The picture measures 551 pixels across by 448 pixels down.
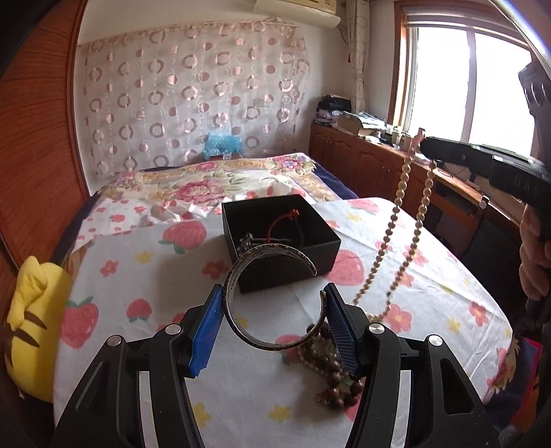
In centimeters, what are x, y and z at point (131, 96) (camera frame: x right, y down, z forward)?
(-130.2, -124.5, 126.9)

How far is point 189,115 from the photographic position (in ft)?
5.389

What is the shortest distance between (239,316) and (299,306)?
0.071 m

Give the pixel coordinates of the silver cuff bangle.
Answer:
[238,275]

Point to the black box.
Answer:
(281,241)

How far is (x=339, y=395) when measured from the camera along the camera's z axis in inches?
5.54

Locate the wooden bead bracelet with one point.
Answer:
[330, 365]

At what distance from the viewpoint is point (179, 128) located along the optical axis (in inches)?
65.72

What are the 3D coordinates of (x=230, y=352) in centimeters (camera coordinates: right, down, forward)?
(-4.5, 11.9, 18.6)

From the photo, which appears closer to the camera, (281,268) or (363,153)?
(281,268)

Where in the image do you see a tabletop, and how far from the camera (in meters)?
(144,293), 0.228 meters

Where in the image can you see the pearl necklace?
(394, 217)

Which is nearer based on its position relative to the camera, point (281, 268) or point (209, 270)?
point (281, 268)

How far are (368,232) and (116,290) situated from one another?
1.400 feet

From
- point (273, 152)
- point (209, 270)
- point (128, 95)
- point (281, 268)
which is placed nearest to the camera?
point (281, 268)

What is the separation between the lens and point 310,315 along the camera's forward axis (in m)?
0.229

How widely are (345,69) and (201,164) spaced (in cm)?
192.4

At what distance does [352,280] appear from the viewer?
0.276 meters

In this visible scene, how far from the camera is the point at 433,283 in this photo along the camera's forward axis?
0.883 feet

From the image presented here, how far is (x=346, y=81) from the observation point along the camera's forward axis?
1779mm

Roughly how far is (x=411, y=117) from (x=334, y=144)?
2.816 feet

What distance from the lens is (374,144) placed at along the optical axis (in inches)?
56.10

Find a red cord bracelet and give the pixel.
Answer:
[293,220]
